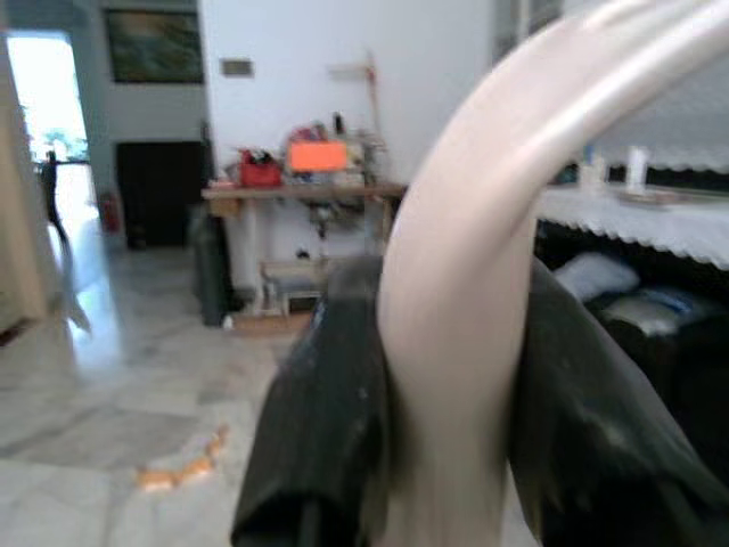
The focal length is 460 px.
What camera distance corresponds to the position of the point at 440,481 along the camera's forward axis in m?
0.072

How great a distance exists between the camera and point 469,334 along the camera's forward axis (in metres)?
0.060

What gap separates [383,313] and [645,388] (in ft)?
0.118

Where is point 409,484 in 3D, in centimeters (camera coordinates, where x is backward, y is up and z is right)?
(-7.2, -3.4, 0.7)

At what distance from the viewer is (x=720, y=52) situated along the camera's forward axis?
6.3 centimetres

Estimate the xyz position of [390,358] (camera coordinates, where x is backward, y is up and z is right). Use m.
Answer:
(-0.063, -0.013, 0.004)

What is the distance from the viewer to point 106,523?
1.048 meters

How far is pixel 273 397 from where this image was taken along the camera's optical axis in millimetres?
61

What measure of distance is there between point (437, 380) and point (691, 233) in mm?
1201

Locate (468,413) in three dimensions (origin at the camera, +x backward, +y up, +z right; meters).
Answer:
(-0.065, -0.021, 0.015)

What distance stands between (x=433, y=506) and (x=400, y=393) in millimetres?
24

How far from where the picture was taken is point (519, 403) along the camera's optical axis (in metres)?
0.067

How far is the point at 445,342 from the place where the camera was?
6.0 centimetres

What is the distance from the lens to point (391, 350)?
0.208 feet

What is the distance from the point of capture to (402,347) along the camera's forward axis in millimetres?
62

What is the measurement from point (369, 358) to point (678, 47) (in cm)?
5.8
